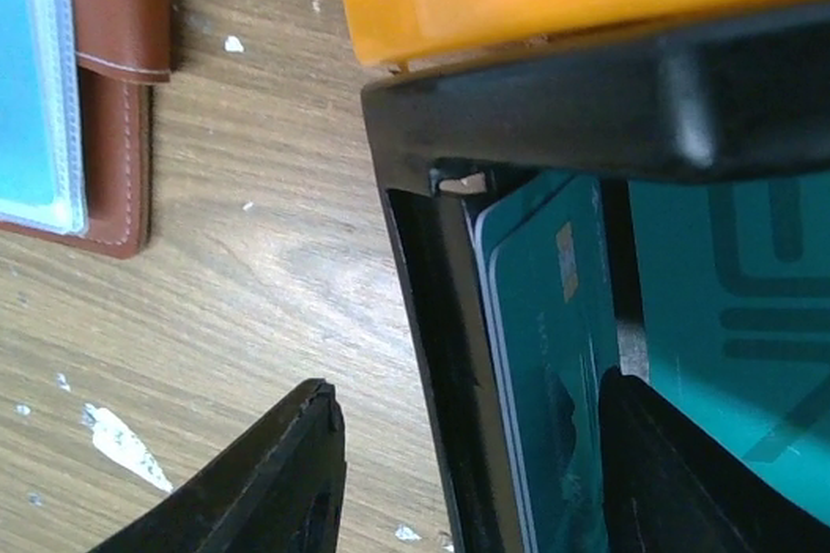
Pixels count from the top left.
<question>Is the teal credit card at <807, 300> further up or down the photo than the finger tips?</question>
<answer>Up</answer>
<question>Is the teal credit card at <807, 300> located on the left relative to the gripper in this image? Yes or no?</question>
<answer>No</answer>
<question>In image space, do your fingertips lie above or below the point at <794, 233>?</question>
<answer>Below</answer>
